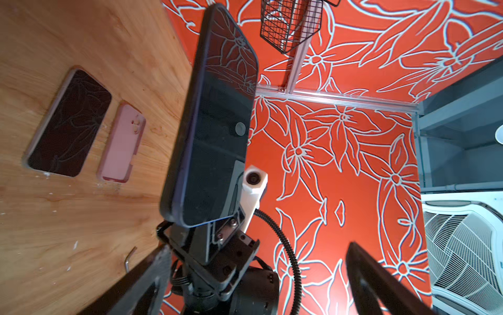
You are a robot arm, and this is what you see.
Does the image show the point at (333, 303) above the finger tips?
No.

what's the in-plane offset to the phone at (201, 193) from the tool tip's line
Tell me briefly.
Jog 1.4 in left and 0.3 in up.

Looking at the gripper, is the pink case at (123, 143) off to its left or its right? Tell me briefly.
Pretty sure it's left.

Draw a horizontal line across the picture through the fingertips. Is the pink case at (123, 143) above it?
Yes.

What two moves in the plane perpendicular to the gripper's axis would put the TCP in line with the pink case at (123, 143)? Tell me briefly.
Move 10.8 in left and 2.5 in down.

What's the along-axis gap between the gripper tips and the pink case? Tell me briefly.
Something like 11.0 in.

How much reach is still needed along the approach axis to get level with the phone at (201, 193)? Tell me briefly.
1.4 in ahead.

